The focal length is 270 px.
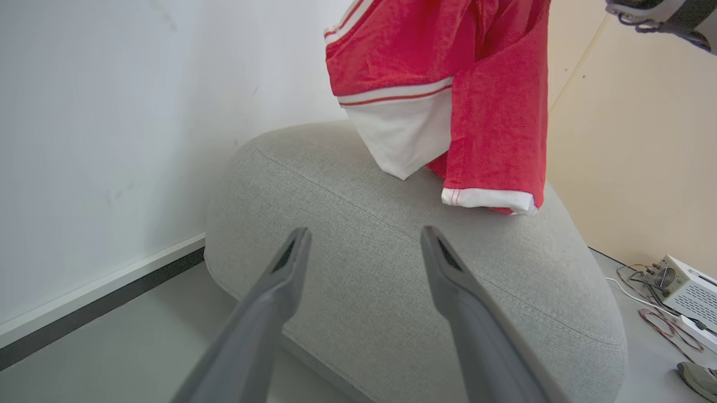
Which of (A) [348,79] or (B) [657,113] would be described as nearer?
(A) [348,79]

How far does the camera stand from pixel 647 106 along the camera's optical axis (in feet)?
3.393

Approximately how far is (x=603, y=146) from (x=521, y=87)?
129.9 cm

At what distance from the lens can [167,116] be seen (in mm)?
375

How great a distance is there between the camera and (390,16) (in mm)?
256

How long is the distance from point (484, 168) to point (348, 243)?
0.517 feet

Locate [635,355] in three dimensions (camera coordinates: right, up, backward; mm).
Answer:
(838, -437, -779)

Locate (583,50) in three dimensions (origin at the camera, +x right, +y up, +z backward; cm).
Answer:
(93.2, 66.9, -108.9)

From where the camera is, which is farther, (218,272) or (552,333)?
(218,272)

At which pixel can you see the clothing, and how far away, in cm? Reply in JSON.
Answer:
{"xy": [482, 84], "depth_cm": 25.7}

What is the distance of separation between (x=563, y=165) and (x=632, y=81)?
1.319 ft

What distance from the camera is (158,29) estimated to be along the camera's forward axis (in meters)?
0.314

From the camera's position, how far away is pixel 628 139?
43.47 inches

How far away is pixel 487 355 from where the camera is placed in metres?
0.061

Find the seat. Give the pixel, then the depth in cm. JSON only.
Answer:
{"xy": [392, 279], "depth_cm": 28.8}

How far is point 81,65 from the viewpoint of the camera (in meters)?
0.267

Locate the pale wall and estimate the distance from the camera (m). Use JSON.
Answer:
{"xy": [111, 111], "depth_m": 0.312}

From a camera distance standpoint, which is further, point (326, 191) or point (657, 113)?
point (657, 113)

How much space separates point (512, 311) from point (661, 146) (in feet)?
4.526

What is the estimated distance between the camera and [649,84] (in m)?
1.001
